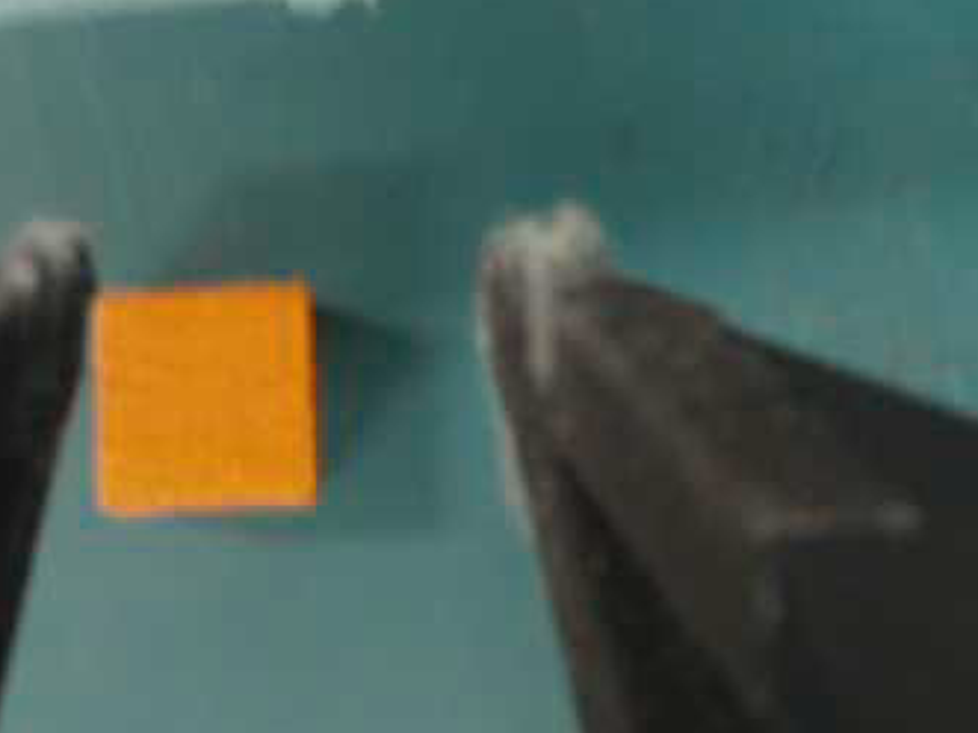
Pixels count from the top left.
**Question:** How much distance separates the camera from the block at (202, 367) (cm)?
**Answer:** 21.5cm.

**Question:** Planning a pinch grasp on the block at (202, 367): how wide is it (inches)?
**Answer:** 1.0in.

